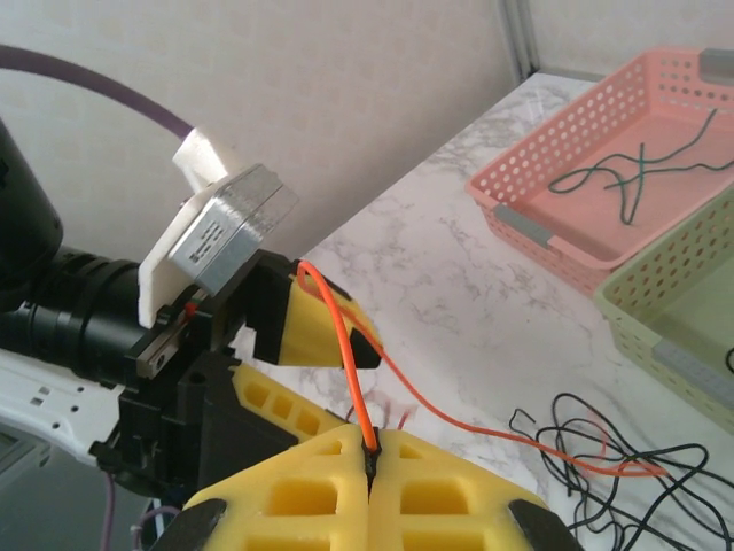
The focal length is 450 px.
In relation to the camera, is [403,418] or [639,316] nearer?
[639,316]

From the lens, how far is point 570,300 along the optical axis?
18.08 inches

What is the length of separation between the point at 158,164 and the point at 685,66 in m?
0.659

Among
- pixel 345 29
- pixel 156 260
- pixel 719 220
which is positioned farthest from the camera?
pixel 345 29

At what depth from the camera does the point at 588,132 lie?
1.827ft

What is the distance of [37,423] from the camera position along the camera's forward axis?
0.381m

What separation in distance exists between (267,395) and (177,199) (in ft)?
1.796

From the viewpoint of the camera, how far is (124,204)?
2.023 feet

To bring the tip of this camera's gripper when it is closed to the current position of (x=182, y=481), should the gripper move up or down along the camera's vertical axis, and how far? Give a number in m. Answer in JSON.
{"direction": "down", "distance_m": 0.050}

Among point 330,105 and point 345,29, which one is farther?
point 330,105

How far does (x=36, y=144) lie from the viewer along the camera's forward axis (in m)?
0.538

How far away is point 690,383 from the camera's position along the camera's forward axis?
0.299 m

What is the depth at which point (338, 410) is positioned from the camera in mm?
498

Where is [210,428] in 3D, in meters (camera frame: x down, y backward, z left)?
(0.055, -0.165, 0.057)

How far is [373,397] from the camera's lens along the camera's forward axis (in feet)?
1.605

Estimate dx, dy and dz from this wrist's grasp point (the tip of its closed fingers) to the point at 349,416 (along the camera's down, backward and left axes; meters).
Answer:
(0.109, -0.383, 0.019)

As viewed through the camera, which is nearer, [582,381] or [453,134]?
[582,381]

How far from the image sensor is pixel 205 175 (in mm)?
183

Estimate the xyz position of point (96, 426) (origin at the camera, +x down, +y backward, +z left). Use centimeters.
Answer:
(12.9, -39.4, 23.7)

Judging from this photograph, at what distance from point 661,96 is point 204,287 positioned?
61.5 cm

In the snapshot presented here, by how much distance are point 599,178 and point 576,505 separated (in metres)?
0.376

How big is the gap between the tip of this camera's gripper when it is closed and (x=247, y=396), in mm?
97

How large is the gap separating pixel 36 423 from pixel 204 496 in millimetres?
417

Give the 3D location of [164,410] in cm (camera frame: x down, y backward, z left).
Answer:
(5.1, -17.6, 7.9)

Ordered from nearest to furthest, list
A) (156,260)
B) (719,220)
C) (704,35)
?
(156,260) < (719,220) < (704,35)

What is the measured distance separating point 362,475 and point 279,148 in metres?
0.670

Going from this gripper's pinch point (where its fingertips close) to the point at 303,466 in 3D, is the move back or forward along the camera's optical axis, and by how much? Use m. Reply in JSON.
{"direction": "back", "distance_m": 0.020}
